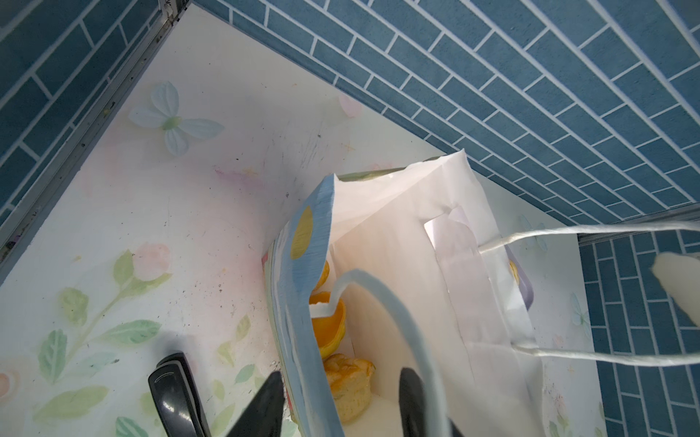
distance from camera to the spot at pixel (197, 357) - 12.0 in
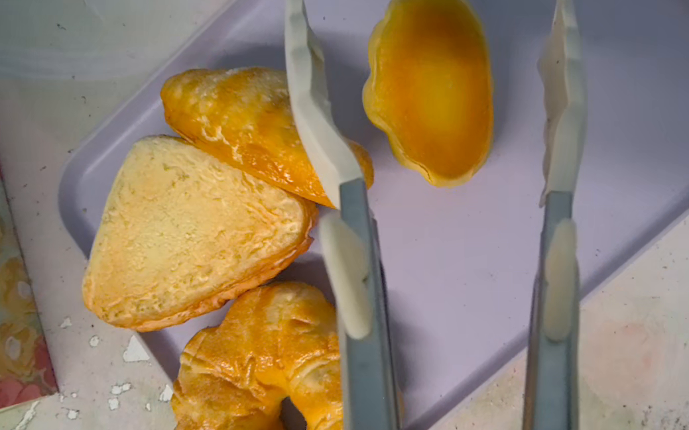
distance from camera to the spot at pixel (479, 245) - 10.2 in
